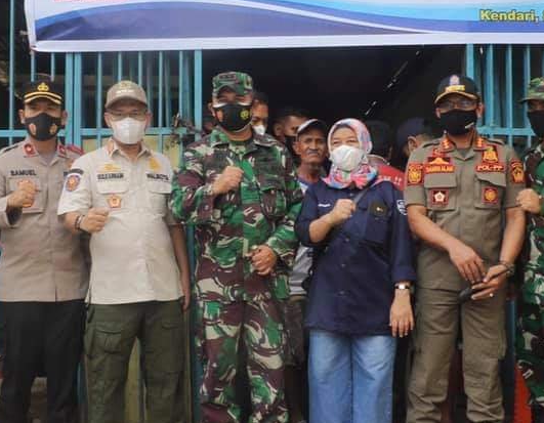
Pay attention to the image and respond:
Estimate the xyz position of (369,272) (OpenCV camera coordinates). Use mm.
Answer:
(491, 310, 3440)

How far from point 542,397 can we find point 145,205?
7.57 ft

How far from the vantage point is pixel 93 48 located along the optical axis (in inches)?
166

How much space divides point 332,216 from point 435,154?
0.70 m

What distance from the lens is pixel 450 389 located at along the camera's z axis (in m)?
4.17

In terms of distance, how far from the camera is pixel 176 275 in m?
3.54

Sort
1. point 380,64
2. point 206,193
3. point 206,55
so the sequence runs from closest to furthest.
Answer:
point 206,193 < point 206,55 < point 380,64

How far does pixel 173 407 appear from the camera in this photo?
352cm

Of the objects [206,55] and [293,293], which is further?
[206,55]

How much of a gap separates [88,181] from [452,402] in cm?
255

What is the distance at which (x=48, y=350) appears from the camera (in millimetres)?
3504

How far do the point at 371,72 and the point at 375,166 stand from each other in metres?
5.77

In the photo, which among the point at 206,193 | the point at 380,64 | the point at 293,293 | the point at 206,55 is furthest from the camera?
the point at 380,64

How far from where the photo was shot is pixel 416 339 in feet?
11.7

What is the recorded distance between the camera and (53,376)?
11.6ft

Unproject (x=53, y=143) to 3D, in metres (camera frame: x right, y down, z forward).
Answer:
(-1.16, -0.36, 3.66)

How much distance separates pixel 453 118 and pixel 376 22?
3.38ft

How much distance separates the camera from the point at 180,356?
355 cm

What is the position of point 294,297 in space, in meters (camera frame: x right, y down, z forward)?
(0.14, 0.52, 4.11)

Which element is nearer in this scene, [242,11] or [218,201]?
[218,201]

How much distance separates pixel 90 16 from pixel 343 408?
2.74 m

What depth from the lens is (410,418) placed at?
11.5ft
